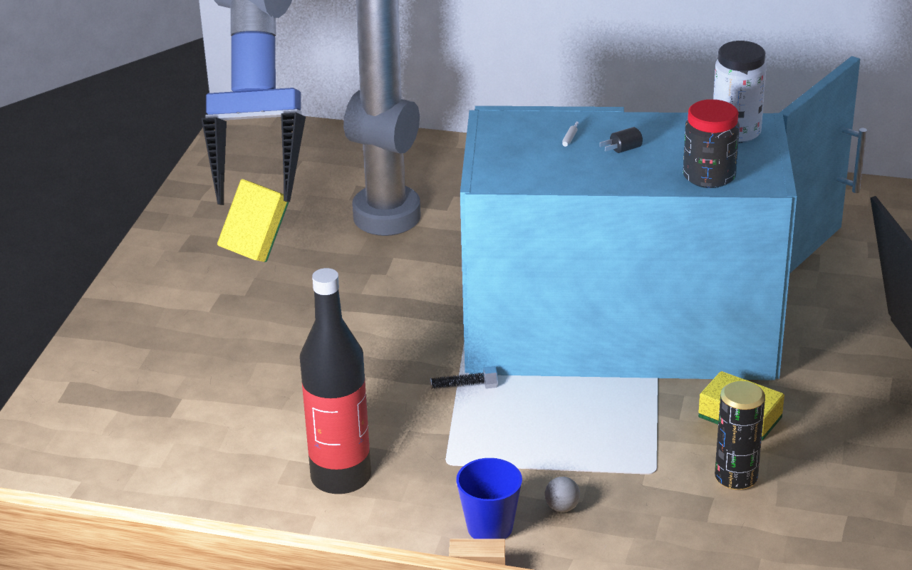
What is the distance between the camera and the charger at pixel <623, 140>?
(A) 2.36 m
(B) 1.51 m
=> (A) 2.36 m
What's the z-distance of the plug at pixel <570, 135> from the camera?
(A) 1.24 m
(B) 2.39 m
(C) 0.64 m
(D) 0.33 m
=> (B) 2.39 m
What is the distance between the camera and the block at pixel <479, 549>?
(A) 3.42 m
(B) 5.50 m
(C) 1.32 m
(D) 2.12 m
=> (D) 2.12 m
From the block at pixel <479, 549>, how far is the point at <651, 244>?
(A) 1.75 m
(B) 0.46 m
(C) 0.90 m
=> (B) 0.46 m
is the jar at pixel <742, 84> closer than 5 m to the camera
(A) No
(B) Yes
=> (B) Yes
